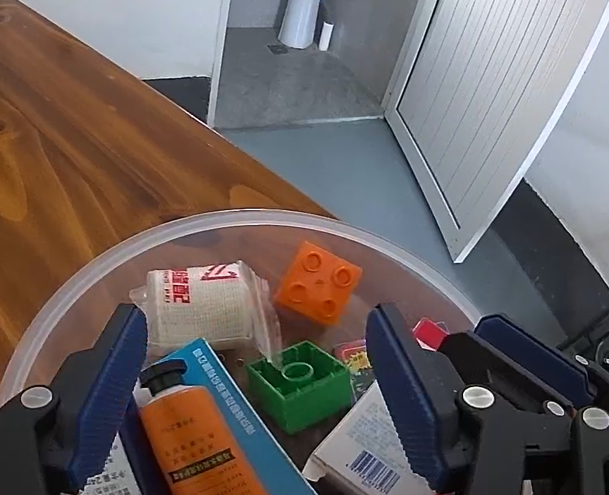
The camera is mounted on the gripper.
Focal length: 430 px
(1) Tell me the distance from the viewpoint to the spot at (60, 201).
Solution: about 22.5cm
(2) Tell me the distance from the viewpoint to the spot at (43, 90).
Solution: about 28.3cm
(3) Tell me the distance from the viewpoint to the spot at (355, 165).
Solution: about 155.7cm
(4) Tell me the distance from the viewpoint to the spot at (464, 63).
Solution: about 123.1cm
(5) Tell me the distance from the viewpoint to the spot at (606, 344).
Solution: about 77.0cm
(6) Tell me the distance from the viewpoint to the spot at (138, 116).
Solution: about 28.8cm
(7) Is the spot at (185, 3) more than 70cm from where the picture was taken?
Solution: yes
